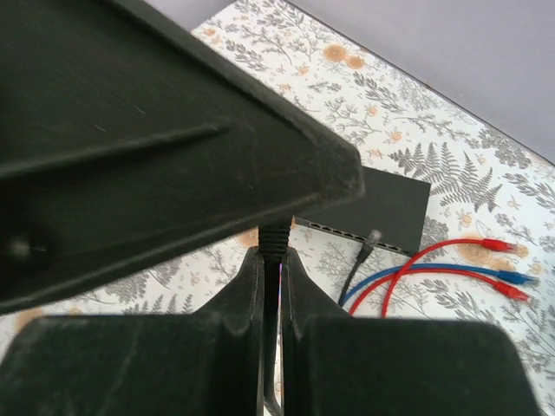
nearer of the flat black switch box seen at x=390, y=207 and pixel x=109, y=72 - pixel x=109, y=72
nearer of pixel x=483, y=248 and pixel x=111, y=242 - pixel x=111, y=242
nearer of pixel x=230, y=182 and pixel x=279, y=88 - pixel x=230, y=182
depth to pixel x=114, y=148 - 6.6 cm
